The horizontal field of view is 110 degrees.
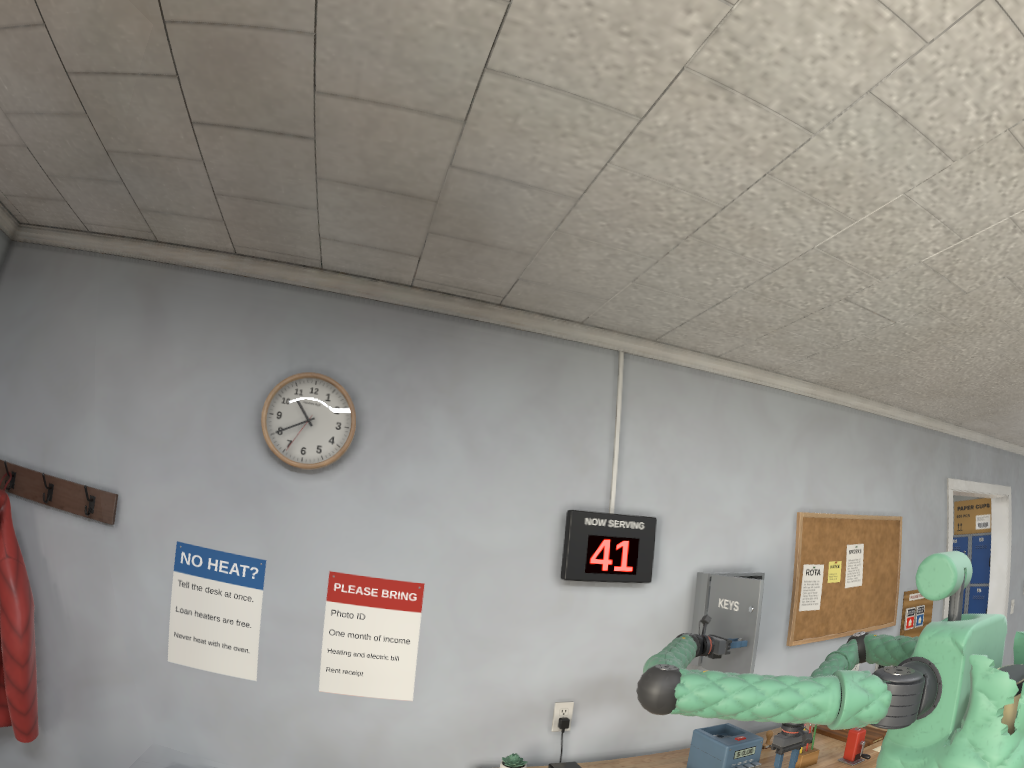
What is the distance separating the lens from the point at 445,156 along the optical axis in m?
1.071

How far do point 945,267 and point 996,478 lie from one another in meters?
3.131

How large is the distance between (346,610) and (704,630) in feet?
3.653

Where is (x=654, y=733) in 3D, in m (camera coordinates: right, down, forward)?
(0.538, 1.319, 1.655)

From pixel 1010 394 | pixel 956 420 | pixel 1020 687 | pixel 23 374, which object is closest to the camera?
pixel 1020 687

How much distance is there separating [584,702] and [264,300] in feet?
5.768

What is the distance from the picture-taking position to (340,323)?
1681 mm

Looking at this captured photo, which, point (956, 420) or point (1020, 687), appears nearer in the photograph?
point (1020, 687)

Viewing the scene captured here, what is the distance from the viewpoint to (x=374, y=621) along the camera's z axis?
1.494 m

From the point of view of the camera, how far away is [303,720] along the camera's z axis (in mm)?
1345

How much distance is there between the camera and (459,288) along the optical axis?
67.65 inches

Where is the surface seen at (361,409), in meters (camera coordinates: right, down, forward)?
(-0.478, 0.081, 1.640)

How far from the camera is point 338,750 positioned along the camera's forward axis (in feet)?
4.428

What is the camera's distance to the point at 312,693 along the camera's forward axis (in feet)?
4.523

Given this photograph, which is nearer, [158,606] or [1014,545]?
[158,606]

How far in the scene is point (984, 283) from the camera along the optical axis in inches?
44.63

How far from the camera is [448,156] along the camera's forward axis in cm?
107.0

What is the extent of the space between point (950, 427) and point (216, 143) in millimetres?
3939

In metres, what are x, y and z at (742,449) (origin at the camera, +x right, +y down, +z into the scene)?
(0.952, 0.271, 2.042)

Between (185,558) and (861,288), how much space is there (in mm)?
2213

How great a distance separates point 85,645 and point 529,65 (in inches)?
79.11

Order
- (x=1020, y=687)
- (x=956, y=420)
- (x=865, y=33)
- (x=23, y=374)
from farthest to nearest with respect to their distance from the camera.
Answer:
(x=956, y=420), (x=23, y=374), (x=1020, y=687), (x=865, y=33)
